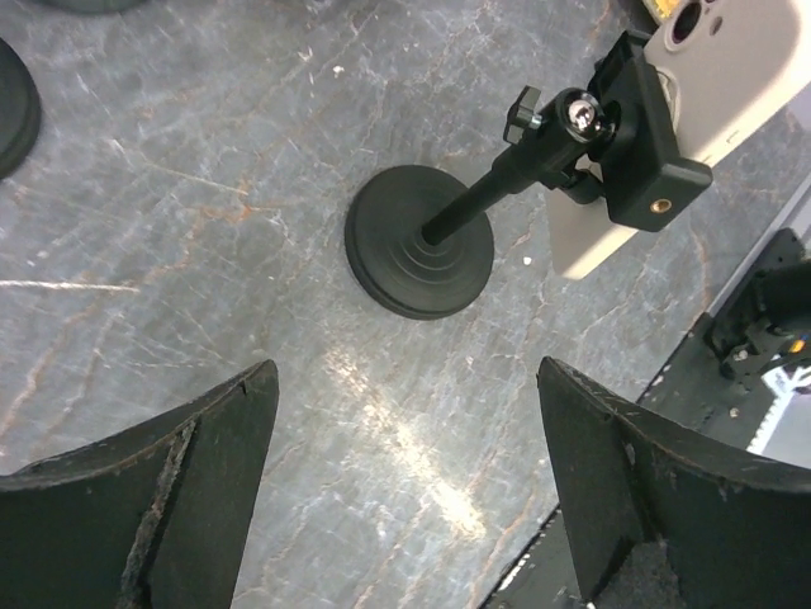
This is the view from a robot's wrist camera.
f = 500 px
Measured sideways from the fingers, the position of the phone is 11 cm right.
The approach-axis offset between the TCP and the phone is 10 cm.
